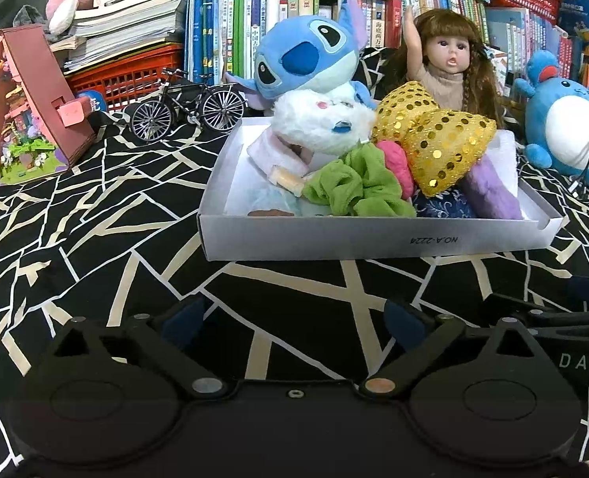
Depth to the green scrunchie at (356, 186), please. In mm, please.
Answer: Maybe 189 mm.
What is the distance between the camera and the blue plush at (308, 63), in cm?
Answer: Roughly 30.6 cm from the viewpoint.
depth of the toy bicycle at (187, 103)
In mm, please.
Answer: The toy bicycle at (187, 103) sits about 386 mm away.
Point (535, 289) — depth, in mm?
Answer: Maybe 161 mm.
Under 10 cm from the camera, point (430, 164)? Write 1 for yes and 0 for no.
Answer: 0
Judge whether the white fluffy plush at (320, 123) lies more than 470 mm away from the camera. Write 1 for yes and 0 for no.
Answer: 0
